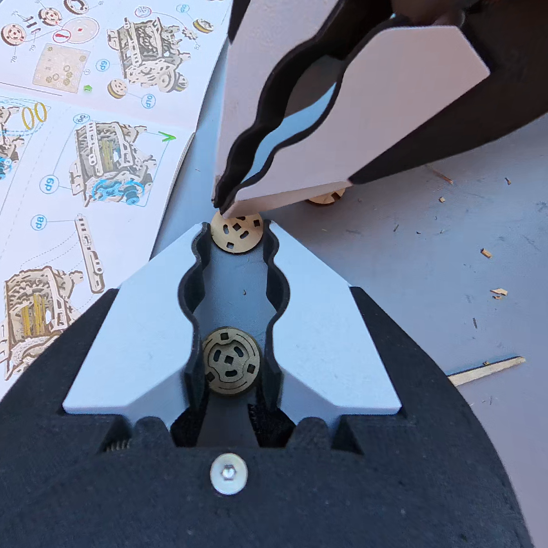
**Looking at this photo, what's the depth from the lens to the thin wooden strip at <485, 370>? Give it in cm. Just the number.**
14.7

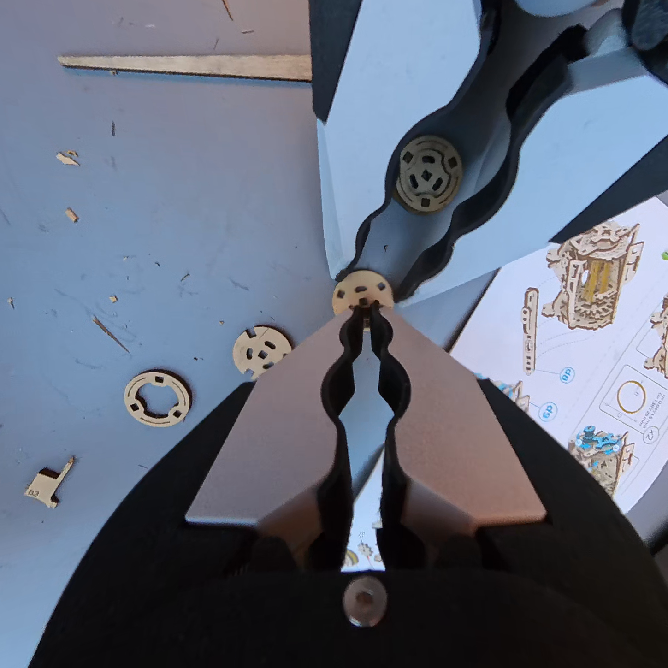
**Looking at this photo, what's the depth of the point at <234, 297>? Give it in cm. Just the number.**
15.6

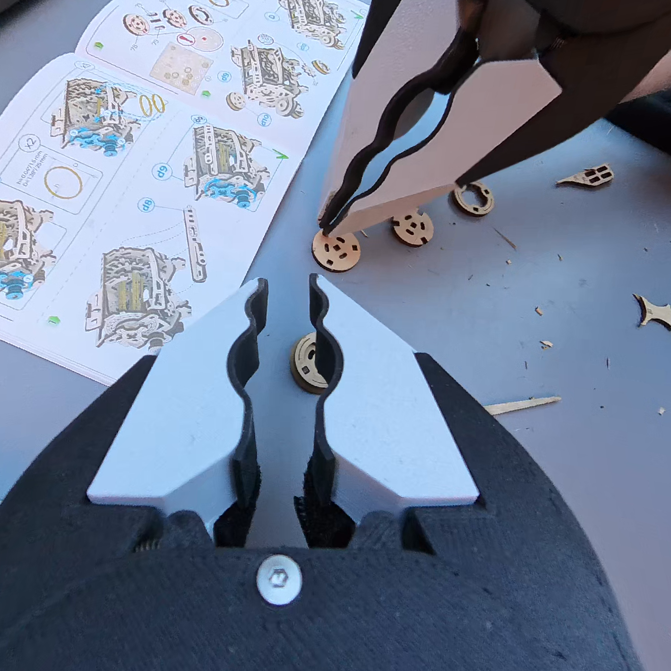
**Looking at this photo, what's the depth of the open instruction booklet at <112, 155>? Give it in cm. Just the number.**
17.4

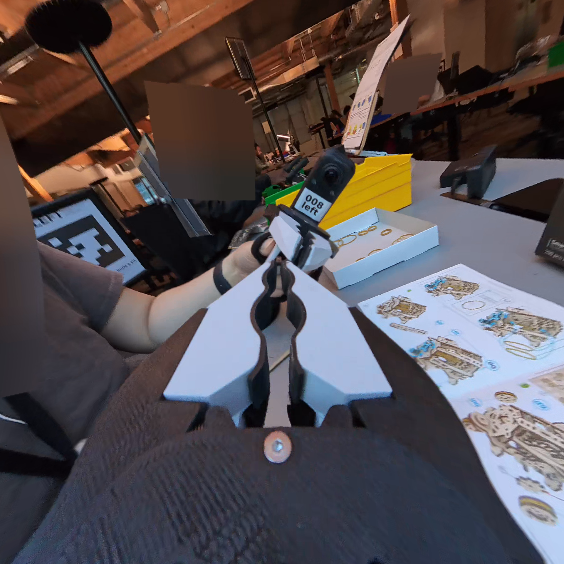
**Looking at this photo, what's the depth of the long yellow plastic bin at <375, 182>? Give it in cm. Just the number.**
48.7

